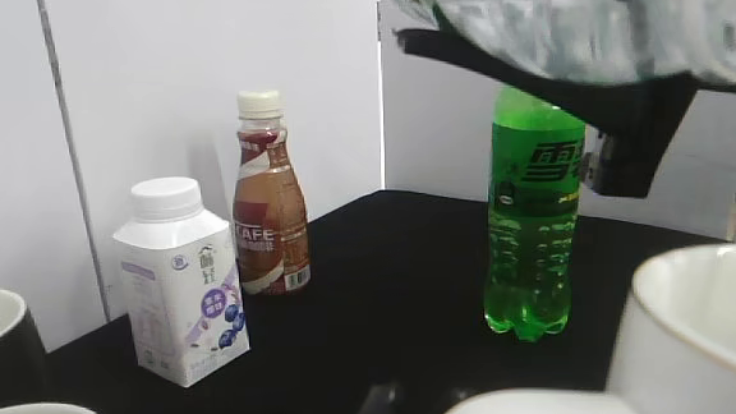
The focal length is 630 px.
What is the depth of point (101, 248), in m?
0.454
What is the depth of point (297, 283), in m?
0.537
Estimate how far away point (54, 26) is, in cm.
39.8
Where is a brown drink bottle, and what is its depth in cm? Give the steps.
Pixel: (270, 196)
Opposite edges: (261, 92), (275, 294)
Size in pixels = √((275 − 261)² + (294 − 92)²) = 202 px
Actual size ≈ 16.3 cm
Distance from the camera = focal length × actual size / size in pixels = 630 × 16.3 / 202 = 50.8 cm
